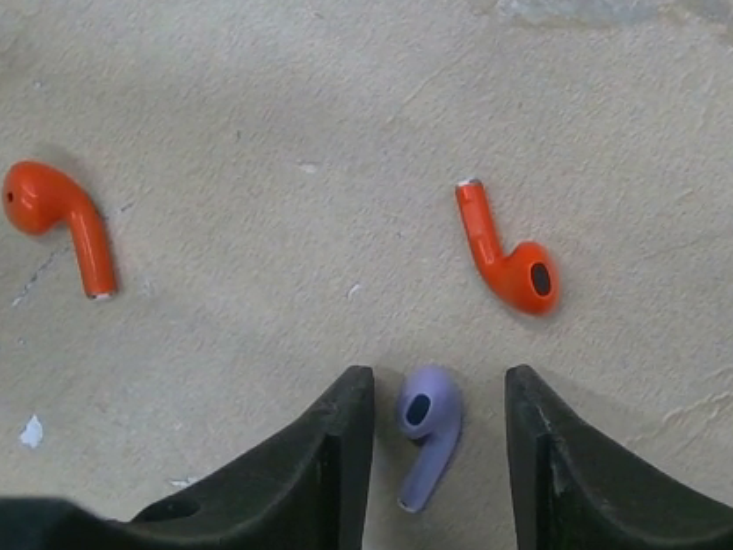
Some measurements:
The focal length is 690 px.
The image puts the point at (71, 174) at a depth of 16.2 cm.
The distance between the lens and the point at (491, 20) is 14.8 cm.
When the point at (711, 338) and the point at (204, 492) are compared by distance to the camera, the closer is the point at (204, 492).
